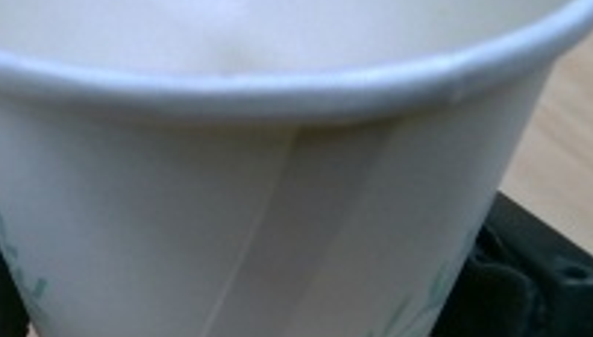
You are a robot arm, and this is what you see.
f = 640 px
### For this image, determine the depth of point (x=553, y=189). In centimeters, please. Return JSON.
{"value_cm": 20.9}

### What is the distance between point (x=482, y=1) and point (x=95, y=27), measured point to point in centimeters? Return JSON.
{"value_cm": 4.9}

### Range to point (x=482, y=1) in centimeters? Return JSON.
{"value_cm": 7.9}

